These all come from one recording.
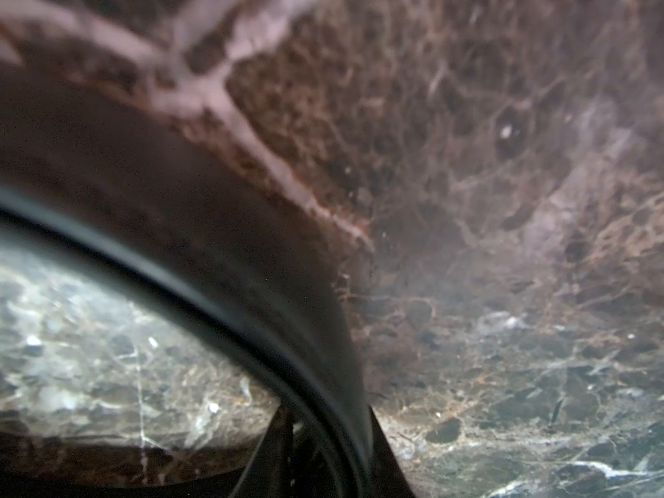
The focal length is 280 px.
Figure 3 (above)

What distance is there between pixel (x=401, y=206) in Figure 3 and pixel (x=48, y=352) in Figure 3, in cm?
9.4 centimetres
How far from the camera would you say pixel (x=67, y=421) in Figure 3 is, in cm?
8.0 centimetres
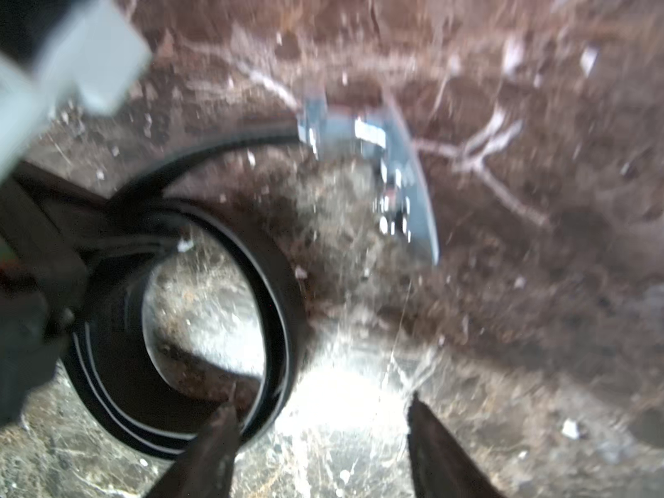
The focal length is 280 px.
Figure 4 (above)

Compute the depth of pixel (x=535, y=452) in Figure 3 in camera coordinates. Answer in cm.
13.8 centimetres
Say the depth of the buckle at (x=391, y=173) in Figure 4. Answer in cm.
15.0 centimetres
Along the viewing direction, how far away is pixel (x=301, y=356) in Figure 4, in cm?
15.2 centimetres
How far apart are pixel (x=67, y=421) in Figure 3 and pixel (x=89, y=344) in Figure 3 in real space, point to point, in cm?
3.3 centimetres
